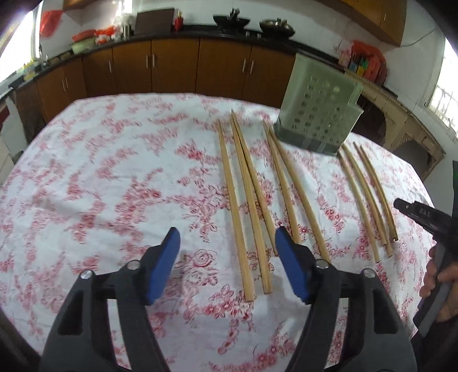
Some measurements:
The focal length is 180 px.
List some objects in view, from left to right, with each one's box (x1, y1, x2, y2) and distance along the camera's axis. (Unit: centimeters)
1. wooden cabinet: [113, 40, 153, 94], 97.5 cm
2. wooden cabinet: [151, 39, 200, 93], 104.4 cm
3. wooden cabinet: [196, 39, 251, 99], 108.4 cm
4. wooden chopstick: [217, 121, 255, 302], 13.2 cm
5. wooden chopstick: [231, 110, 278, 256], 16.7 cm
6. wooden chopstick: [231, 120, 272, 294], 15.3 cm
7. wooden cabinet: [242, 46, 295, 108], 108.9 cm
8. wooden chopstick: [263, 121, 301, 244], 17.1 cm
9. green plastic basket: [274, 54, 363, 155], 21.7 cm
10. wooden chopstick: [337, 152, 380, 263], 17.3 cm

